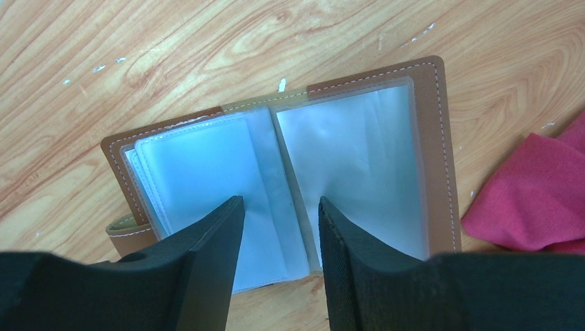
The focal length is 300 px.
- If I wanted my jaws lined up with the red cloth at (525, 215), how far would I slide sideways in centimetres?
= 12.4 right
